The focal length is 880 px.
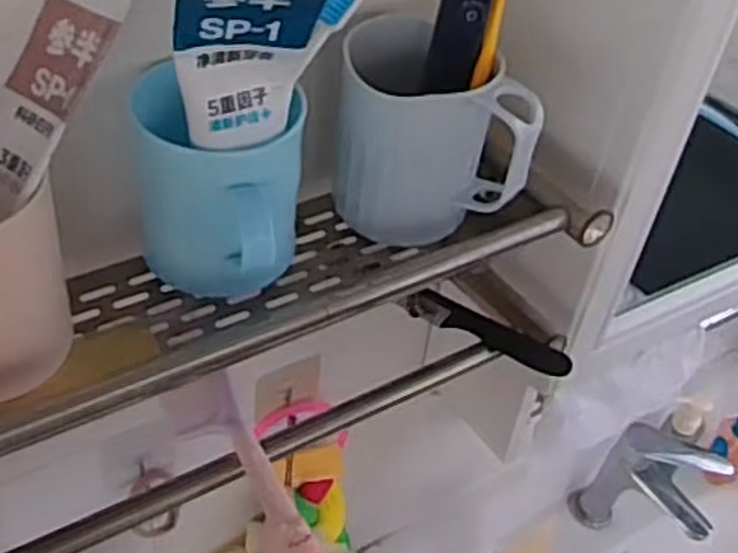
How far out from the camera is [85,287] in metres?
0.457

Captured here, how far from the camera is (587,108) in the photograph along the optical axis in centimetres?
51.8

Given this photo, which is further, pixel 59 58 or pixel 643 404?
pixel 643 404

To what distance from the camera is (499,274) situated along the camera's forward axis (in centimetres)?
59.5

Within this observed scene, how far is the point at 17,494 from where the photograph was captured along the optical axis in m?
0.566

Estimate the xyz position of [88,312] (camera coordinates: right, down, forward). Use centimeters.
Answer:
(-14.6, 1.8, 44.6)

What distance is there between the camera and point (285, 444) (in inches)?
18.82

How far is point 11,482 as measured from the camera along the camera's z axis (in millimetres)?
562

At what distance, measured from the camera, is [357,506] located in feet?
2.978

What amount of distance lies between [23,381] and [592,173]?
13.31 inches

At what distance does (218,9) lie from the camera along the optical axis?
346 mm

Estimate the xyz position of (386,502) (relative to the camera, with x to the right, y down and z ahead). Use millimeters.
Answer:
(17, 237, 917)

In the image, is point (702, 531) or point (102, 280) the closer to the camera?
point (102, 280)

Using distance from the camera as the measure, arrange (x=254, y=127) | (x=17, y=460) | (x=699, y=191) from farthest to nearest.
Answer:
(x=699, y=191), (x=17, y=460), (x=254, y=127)

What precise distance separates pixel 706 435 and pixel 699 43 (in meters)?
0.719

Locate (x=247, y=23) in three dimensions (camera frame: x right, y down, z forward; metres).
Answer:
(-0.051, -0.104, 0.360)

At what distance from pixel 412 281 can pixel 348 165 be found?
0.269 feet

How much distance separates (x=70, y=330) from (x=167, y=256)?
0.062m

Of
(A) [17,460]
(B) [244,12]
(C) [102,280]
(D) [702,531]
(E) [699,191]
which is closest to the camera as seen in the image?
(B) [244,12]

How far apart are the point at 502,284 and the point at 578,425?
235mm

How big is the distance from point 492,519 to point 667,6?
0.647 m

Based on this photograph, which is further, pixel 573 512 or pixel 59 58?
pixel 573 512

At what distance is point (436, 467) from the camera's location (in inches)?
36.64
